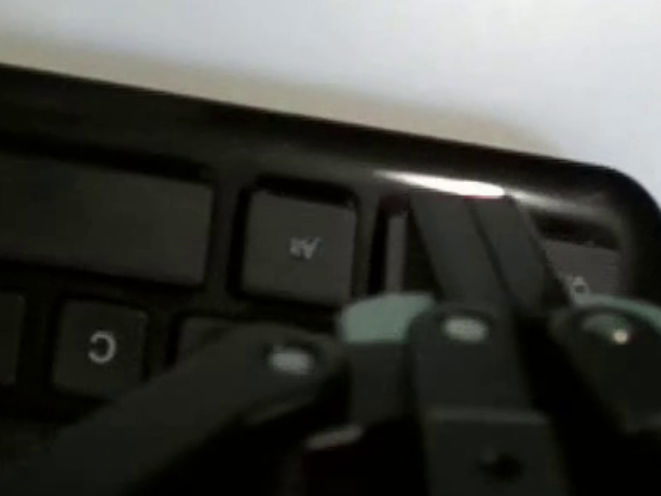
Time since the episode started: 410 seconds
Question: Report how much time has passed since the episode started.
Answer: 410 seconds have passed since the episode started.

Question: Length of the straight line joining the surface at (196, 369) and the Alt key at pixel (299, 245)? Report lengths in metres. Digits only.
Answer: 0.084

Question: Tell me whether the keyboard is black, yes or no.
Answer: Yes, it is black

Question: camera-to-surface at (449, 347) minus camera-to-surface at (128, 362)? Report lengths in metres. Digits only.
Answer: -0.066

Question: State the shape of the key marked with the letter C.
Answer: Square with rounded corners

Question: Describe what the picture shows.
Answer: A dark robotic gripper with some green parts reaches over the edge of a black keyboard resting on a pale surface.

